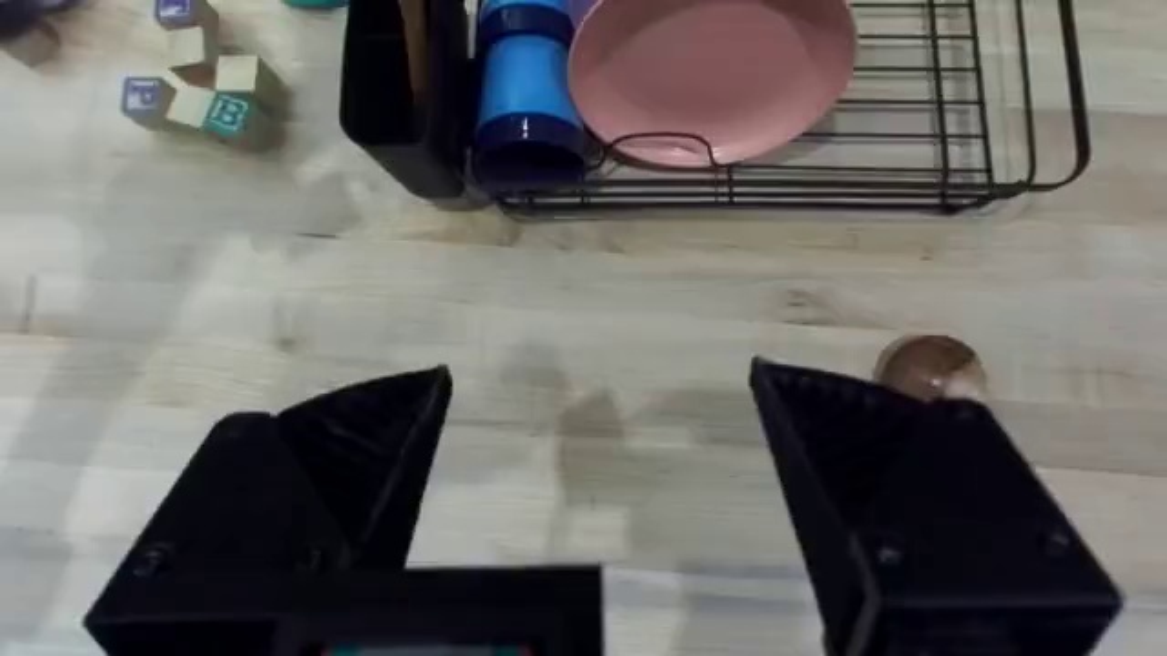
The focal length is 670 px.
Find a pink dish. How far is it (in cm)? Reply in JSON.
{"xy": [719, 70], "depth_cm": 43.3}
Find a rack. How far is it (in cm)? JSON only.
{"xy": [901, 153], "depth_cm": 51.3}
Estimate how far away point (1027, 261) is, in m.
0.49
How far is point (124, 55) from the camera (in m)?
0.54
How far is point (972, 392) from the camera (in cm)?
46.0
